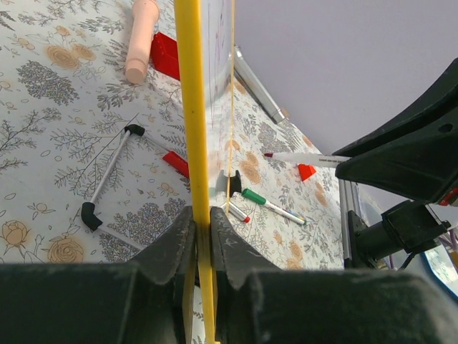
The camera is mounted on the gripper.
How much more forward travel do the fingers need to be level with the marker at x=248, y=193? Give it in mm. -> 188 millimeters
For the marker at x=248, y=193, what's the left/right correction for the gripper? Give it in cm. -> right: 6.3 centimeters
